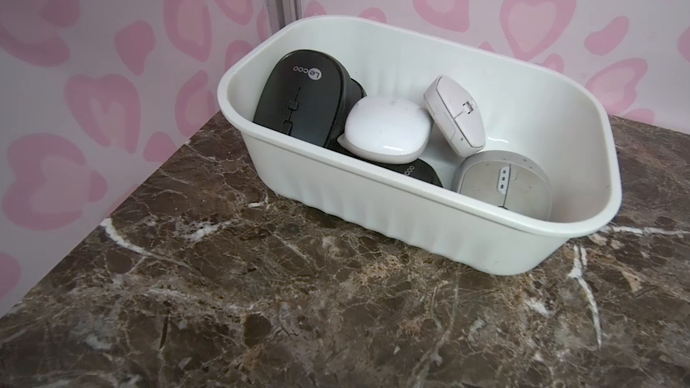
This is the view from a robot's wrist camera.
Between the white storage box seen at (545, 117) and the small white mouse seen at (388, 125), the object deeper in the scene is the white storage box.
The real-world distance between the small white mouse seen at (388, 125) and the white storage box seen at (545, 117) is approximately 142 millimetres.
At its longest, the white storage box seen at (545, 117) measures roughly 243 millimetres.
